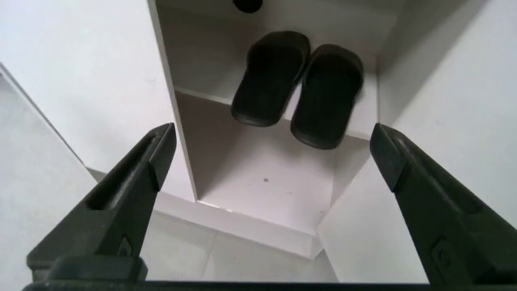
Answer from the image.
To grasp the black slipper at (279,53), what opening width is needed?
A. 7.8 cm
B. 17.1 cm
A
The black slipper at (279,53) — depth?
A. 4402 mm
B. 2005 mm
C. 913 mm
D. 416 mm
D
